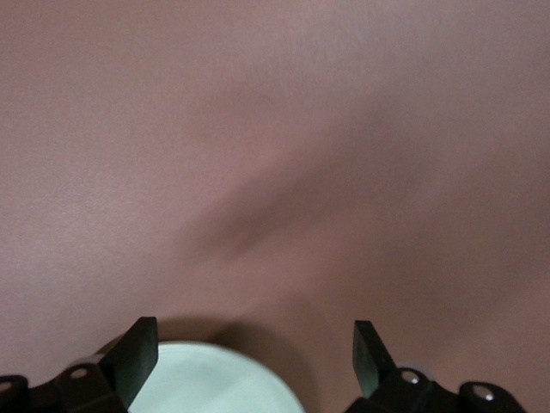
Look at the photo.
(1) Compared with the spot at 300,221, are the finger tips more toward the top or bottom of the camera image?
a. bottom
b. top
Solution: a.
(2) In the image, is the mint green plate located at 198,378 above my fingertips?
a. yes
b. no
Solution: b.
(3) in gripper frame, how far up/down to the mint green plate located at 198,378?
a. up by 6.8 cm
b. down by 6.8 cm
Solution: b.
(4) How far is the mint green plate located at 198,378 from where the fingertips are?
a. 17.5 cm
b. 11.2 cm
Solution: b.
